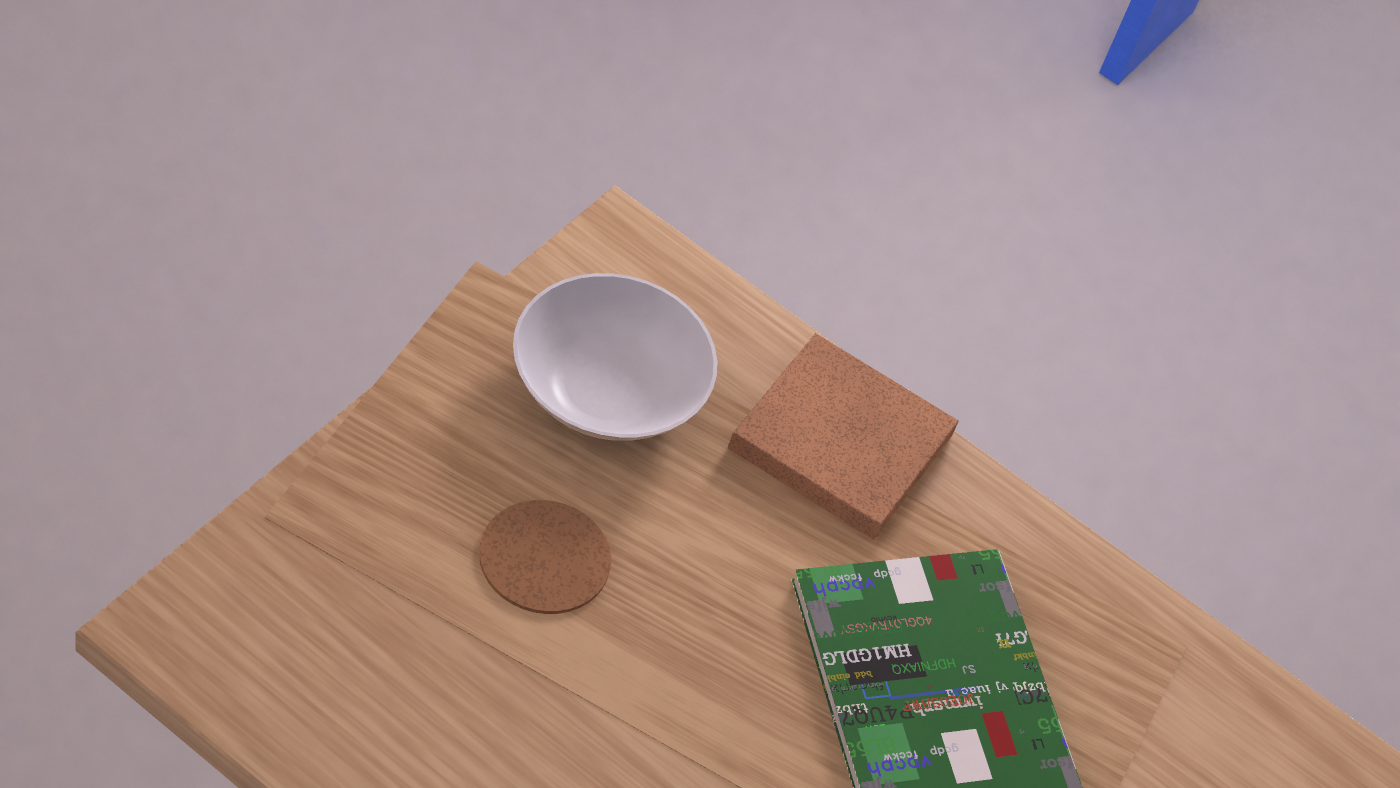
From this vantage point, how far off is the box at (843, 435)? Give it in meters. Number only. 1.94
If I'm looking through this camera, how far away is the bowl at (614, 356)? Give it in meters. Number only. 1.96
Depth of the point at (201, 327) from the viewer? Give it in meters. Number only. 3.03
What's the straight distance from the bowl at (614, 356) over to the coaster at (545, 556)? Give it in meters. Number only. 0.20
what depth is the coaster at (545, 556) at
Give it in meters. Number only. 1.84
